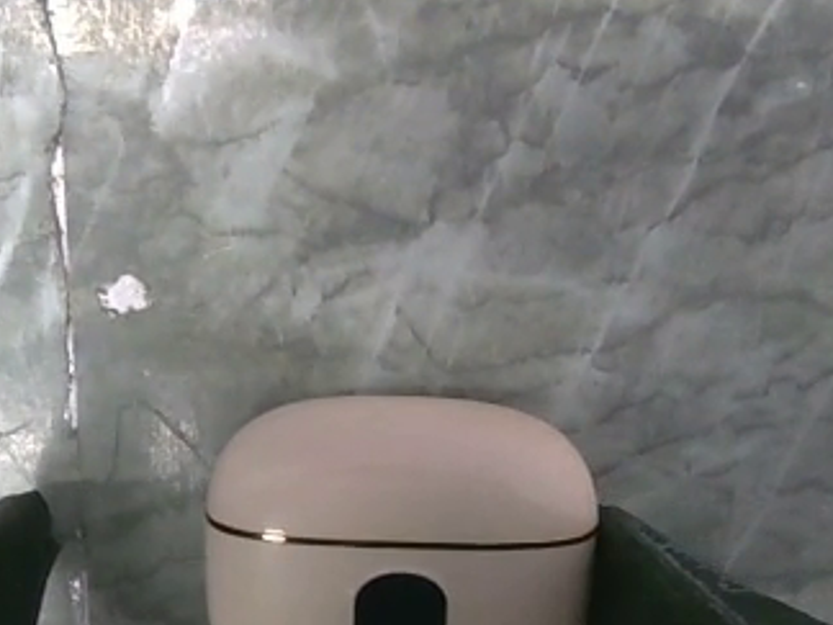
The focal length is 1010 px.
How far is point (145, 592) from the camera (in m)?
0.157
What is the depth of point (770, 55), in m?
0.134
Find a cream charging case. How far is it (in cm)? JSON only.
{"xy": [397, 541], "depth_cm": 12.8}
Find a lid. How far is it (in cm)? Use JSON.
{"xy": [381, 469], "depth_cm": 12.8}
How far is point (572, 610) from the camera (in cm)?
13.4
